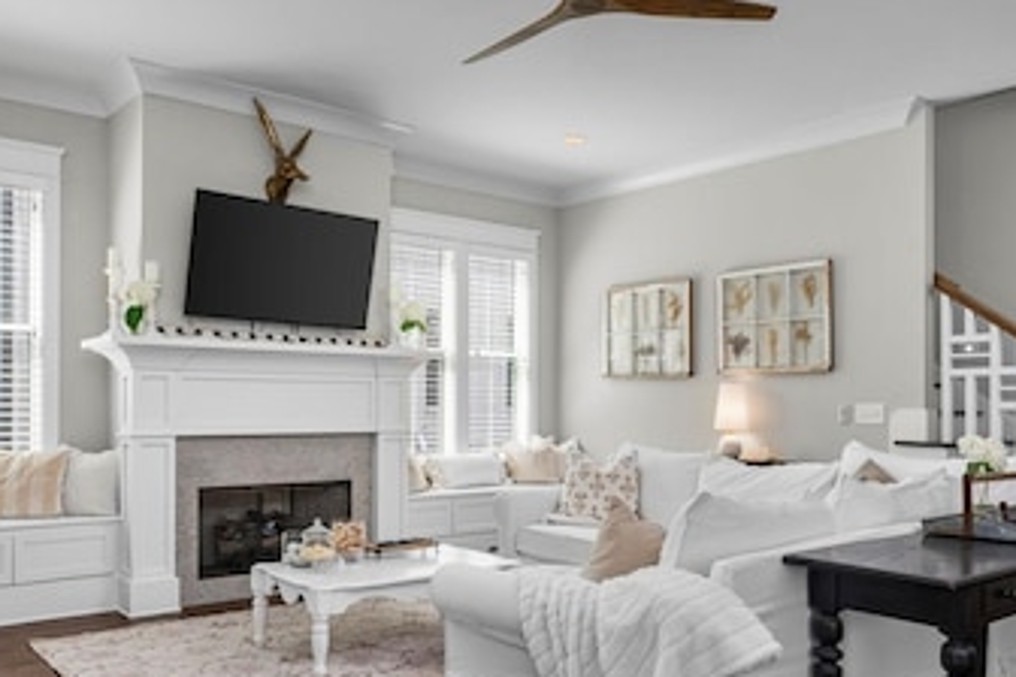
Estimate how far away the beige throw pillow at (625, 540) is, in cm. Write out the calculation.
Endpoints: (620, 498), (594, 581)
Real span ≈ 26.2 cm
Span in pixels = √((620 - 594)² + (581 - 498)²) = 87 px
Focal length ≈ 960 px
Distance = focal length · real span / span in pixels = 960 · 26.2 / 87 = 289.1 cm
